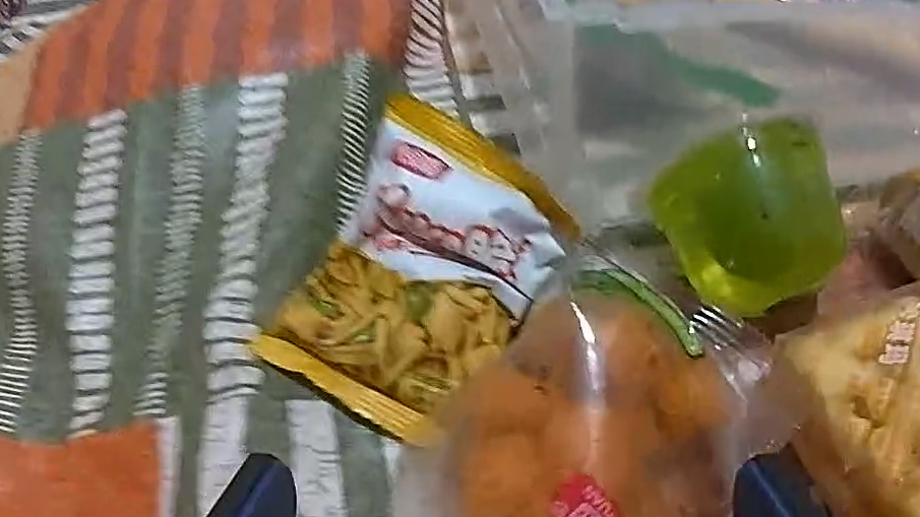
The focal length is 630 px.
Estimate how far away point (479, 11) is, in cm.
21.9
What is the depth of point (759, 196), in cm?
13.4
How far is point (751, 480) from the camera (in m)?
0.101
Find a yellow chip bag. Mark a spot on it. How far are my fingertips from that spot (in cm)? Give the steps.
Where the fingertips would meet: at (516, 456), depth ≈ 13.1 cm
Yellow chip bag: at (433, 271), depth ≈ 15.3 cm
Ahead = object depth − fingertip depth = 15.3 − 13.1 = 2.2 cm
Right of the fingertips ≈ -2.1 cm
Down from the fingertips ≈ -4.0 cm
Straight-line distance = √(ahead² + right² + down²) = √(2.2² + (-2.1)² + (-4.0)²) = 5.0 cm
